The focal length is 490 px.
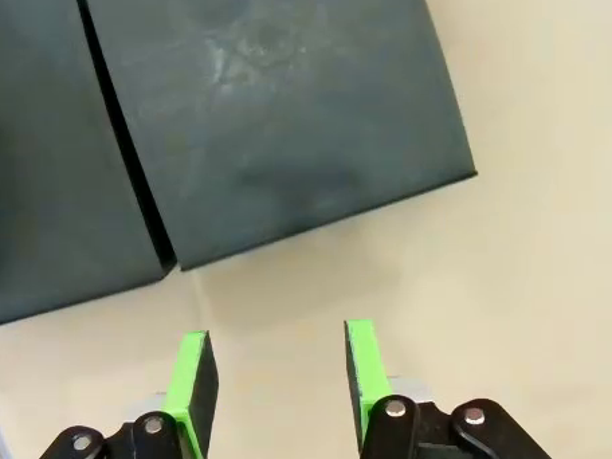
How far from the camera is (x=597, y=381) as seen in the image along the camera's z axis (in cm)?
37.5

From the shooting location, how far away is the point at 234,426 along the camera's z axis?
38.3 cm

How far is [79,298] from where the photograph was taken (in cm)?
32.8

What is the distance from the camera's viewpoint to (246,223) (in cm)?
32.1

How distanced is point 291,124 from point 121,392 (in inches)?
10.59

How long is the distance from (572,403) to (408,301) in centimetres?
18.8

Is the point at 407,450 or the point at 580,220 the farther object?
the point at 580,220

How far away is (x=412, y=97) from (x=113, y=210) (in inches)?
8.46

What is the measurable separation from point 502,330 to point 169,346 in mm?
277

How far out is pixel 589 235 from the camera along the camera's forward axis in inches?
14.89

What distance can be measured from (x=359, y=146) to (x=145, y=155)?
141 millimetres

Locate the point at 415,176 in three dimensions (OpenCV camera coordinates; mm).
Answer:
(73, -35, 320)

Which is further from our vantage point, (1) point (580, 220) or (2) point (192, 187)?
(1) point (580, 220)

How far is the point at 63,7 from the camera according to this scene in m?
0.277

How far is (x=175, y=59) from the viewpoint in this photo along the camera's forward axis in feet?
0.965

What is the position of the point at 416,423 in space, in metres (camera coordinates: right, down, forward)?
(0.025, 0.044, 0.102)

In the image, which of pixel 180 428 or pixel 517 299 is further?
pixel 517 299

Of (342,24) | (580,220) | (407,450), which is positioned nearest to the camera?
(407,450)

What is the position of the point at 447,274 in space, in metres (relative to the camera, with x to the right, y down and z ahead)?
(0.114, 0.036, 0.381)

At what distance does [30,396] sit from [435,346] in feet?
1.206

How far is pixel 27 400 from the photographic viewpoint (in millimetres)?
387

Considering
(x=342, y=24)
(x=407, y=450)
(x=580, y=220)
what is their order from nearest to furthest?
1. (x=407, y=450)
2. (x=342, y=24)
3. (x=580, y=220)

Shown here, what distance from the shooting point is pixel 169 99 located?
0.300 metres
